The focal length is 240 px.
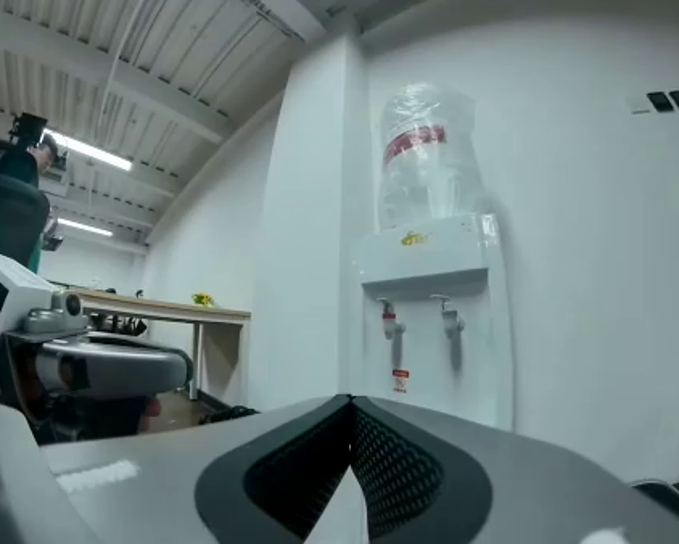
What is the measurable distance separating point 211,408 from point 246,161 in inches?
83.98

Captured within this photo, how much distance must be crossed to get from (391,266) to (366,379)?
9.16 inches

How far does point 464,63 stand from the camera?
904 mm

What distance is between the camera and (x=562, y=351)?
52.6cm

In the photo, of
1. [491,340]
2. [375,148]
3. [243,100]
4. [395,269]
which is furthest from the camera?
[243,100]

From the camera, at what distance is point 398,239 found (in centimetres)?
46.4

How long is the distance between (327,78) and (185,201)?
3.046 m

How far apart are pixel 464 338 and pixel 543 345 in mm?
448

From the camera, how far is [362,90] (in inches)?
47.73

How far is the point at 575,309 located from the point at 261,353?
1151 millimetres

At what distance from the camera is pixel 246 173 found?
6.728ft

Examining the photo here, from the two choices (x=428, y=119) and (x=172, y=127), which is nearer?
(x=428, y=119)

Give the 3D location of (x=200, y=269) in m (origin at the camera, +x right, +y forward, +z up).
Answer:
(-1.415, 2.292, 0.028)

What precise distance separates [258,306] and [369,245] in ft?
2.417

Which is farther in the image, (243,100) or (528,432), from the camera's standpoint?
(243,100)

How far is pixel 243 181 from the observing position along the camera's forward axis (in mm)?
2054

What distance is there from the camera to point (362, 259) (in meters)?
0.509

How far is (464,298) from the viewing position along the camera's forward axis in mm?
394

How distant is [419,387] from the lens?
0.408 m

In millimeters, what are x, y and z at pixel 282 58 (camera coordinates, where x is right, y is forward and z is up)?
(-573, 1861, 2036)

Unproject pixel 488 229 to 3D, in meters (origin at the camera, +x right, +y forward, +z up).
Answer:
(0.248, 0.360, 0.073)

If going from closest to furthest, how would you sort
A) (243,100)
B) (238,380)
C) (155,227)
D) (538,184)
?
(538,184)
(238,380)
(243,100)
(155,227)

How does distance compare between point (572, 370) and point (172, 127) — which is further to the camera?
point (172, 127)
